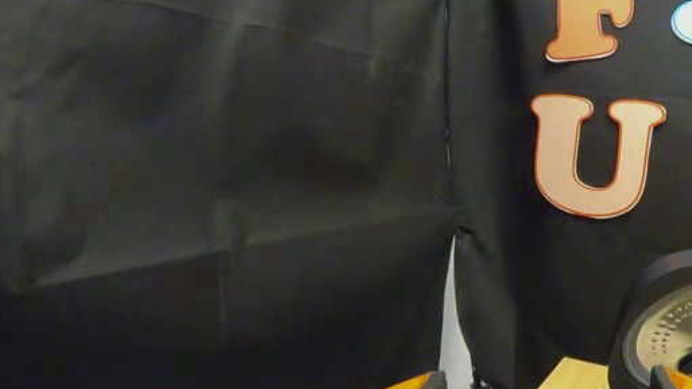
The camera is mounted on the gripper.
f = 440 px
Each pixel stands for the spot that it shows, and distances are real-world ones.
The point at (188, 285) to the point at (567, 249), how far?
approx. 82.4 cm
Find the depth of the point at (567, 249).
approx. 91.2 cm
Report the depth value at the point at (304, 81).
approx. 75.5 cm
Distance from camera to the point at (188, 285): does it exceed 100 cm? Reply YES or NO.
NO
